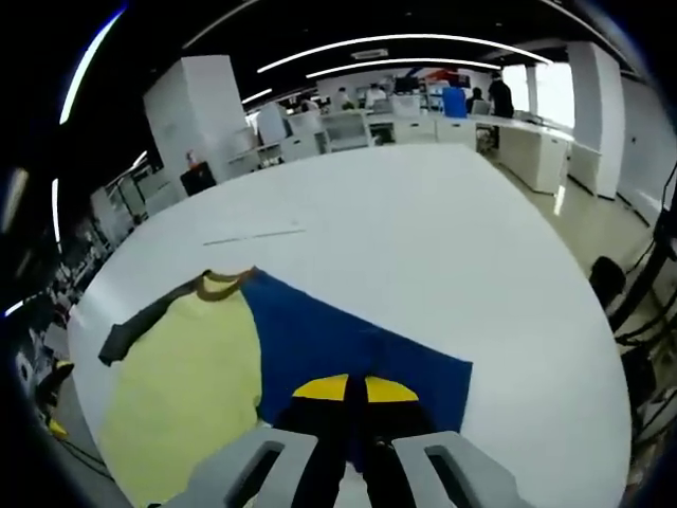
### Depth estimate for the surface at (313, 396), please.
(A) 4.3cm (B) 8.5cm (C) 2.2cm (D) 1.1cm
(B)

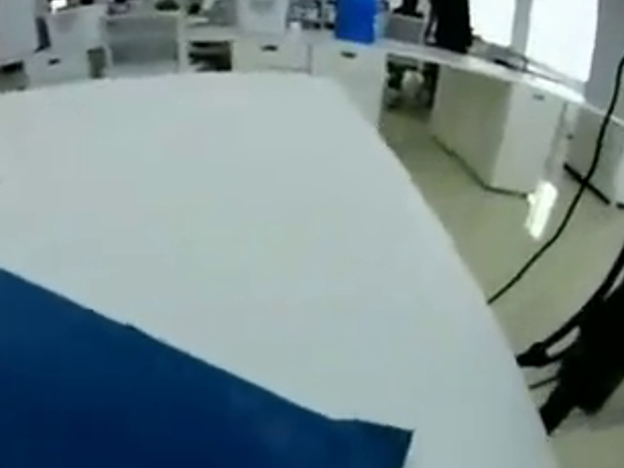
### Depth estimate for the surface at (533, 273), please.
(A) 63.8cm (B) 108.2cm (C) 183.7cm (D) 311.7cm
(C)

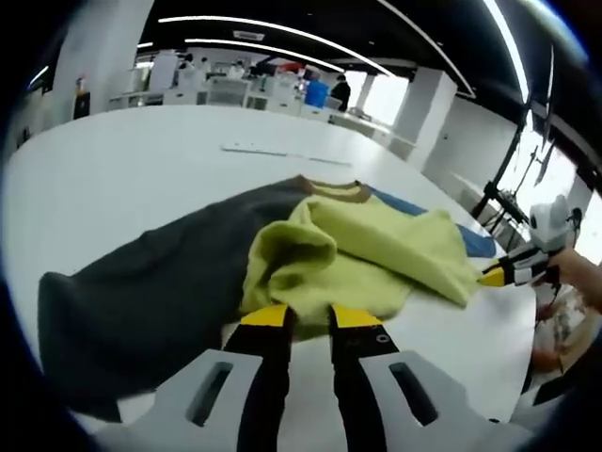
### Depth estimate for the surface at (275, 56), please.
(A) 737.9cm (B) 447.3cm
(B)

